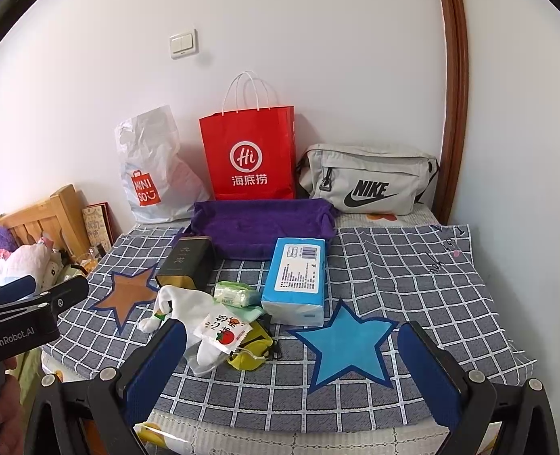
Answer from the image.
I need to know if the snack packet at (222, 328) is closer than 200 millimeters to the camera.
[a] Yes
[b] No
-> b
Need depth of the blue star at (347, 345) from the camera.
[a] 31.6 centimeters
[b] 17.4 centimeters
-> a
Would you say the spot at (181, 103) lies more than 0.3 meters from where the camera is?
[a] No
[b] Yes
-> b
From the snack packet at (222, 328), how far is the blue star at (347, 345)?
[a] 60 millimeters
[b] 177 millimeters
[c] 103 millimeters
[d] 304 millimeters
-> b
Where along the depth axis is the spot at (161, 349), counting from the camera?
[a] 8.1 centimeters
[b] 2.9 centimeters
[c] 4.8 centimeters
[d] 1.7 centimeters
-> a
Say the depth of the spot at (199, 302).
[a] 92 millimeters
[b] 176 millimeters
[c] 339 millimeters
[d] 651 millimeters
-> c
